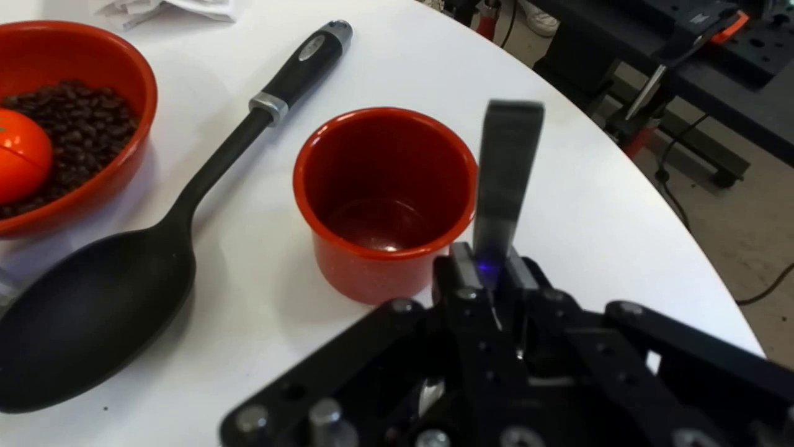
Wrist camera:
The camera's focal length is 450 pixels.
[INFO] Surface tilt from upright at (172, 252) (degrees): 89
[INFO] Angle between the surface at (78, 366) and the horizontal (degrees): 21
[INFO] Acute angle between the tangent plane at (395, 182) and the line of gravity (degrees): 1
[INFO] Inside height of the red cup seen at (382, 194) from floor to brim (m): 0.083
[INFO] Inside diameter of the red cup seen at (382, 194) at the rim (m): 0.083
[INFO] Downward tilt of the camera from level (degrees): 60
